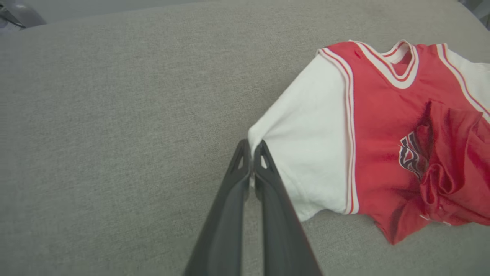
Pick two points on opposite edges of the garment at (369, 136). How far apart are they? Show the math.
True size ≈ 18.7 cm
Endpoints: (369, 46), (369, 215)
Apparent size = 215 - 46 = 169 px
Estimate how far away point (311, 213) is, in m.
0.17
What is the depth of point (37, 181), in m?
0.17
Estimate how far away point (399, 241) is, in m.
0.20
